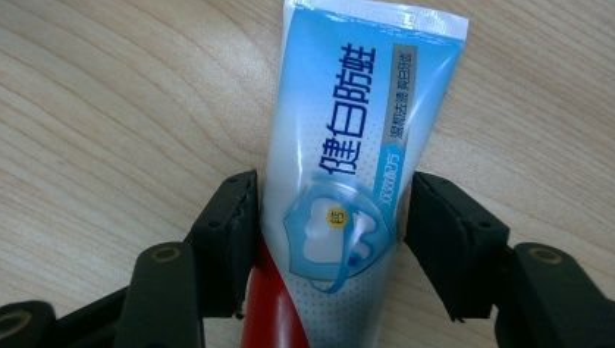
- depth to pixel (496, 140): 0.110 meters
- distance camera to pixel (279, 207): 0.082 meters
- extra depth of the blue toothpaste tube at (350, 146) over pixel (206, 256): 0.024 meters
